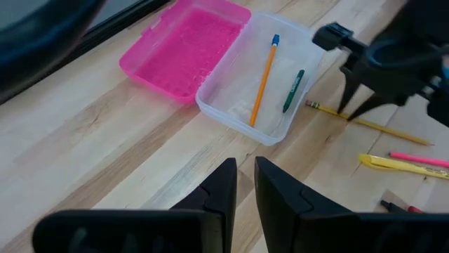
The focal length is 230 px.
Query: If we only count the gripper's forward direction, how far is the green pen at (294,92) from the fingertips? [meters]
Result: Still 0.257 metres.
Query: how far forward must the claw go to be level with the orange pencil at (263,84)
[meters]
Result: 0.267 metres or so.
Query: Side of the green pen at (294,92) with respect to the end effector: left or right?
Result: From what I can see, right.
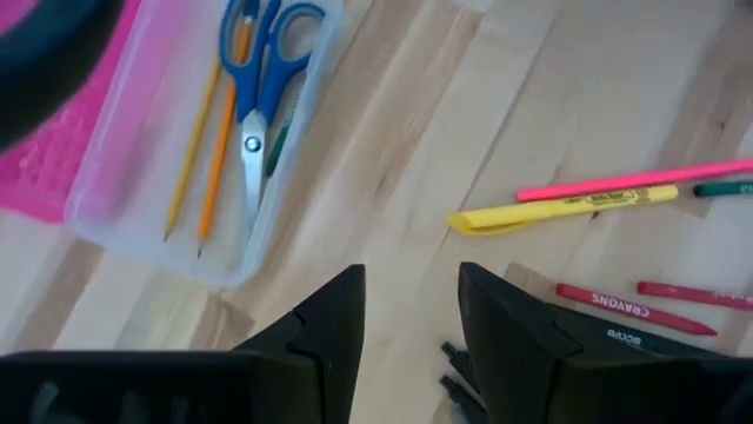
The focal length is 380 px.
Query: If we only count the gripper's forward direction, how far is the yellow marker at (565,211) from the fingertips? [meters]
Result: Still 0.125 metres.
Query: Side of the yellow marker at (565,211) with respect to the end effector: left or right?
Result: From what I can see, right.
